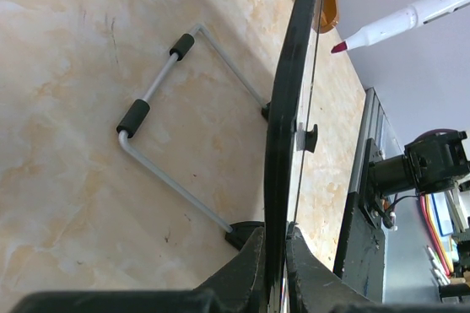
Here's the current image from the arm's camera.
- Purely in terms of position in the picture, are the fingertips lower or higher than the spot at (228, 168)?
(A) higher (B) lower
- (B)
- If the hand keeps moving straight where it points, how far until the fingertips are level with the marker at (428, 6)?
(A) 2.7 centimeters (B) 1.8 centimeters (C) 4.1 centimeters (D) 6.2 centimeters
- (D)
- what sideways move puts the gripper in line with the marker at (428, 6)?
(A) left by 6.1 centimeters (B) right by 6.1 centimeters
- (B)
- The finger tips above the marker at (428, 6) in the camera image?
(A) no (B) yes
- (A)
